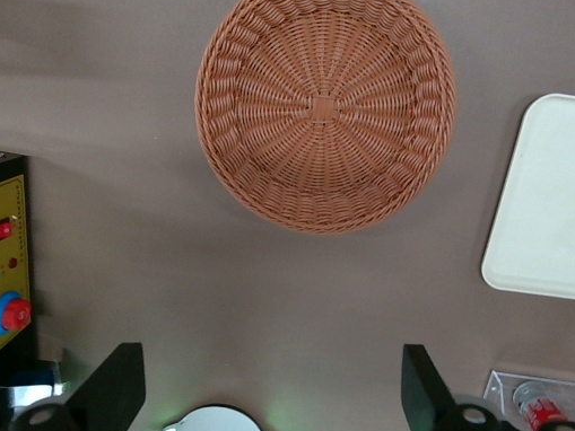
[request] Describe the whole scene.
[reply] A round woven basket sits on a plain grey-brown surface, with a white tray partly in view on the right. On the left is a yellow and black control box with red controls. Along the bottom are two dark gripper fingers, a white rounded object and a red and silver can in a clear container.
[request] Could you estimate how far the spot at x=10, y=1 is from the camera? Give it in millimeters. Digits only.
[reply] 536
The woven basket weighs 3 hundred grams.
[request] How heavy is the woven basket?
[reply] The woven basket weighs 3 hundred grams.
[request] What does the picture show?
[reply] It shows a robot gripper's view of a surface holding a woven basket, a white tray, a control box and a can.
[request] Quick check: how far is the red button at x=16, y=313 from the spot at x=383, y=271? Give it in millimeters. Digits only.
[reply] 500
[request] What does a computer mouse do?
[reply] It moves the pointer on the screen and lets you click on things.
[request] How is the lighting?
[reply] The lighting is fairly soft and somewhat dim, with gentle shadows on the surface.
